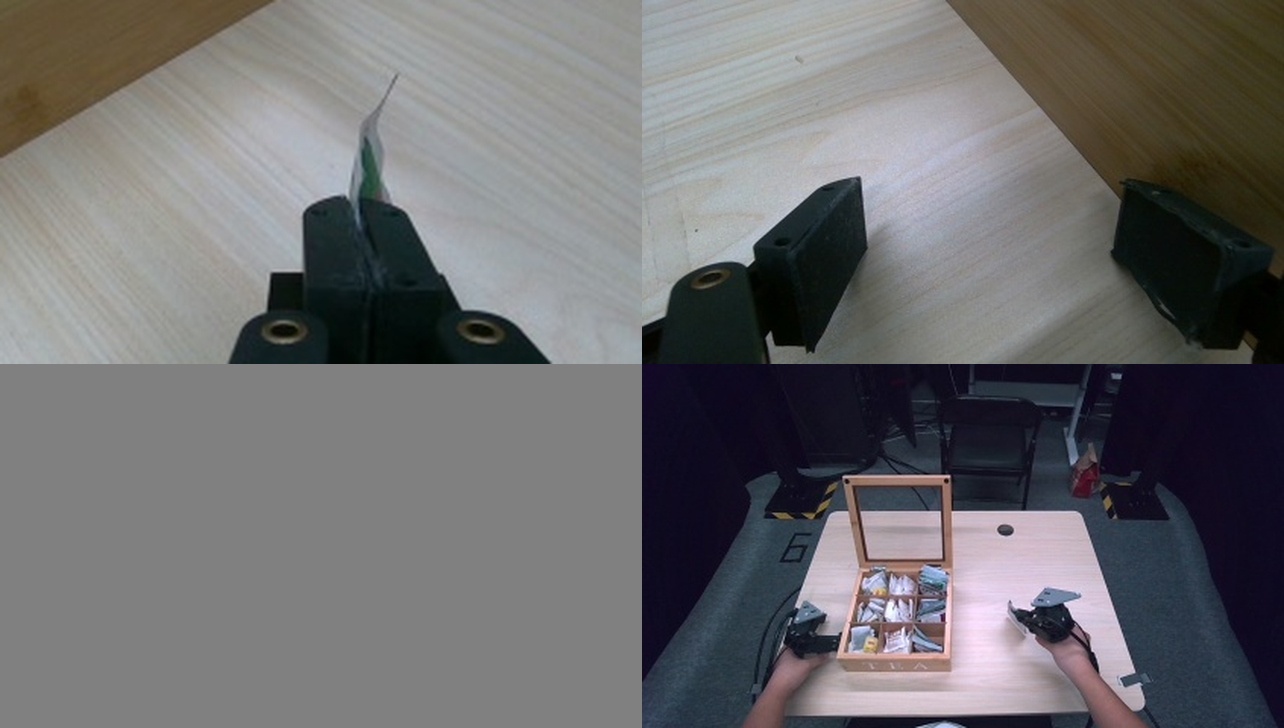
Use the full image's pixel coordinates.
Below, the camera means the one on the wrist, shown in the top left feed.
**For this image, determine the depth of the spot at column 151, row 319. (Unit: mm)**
171mm

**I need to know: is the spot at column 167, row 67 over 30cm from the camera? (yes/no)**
no

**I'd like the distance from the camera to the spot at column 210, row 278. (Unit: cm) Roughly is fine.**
18cm

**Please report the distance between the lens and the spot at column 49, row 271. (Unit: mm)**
180mm

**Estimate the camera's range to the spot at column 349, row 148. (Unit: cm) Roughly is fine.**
22cm

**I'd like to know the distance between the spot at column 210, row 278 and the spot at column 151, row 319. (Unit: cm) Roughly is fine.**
2cm

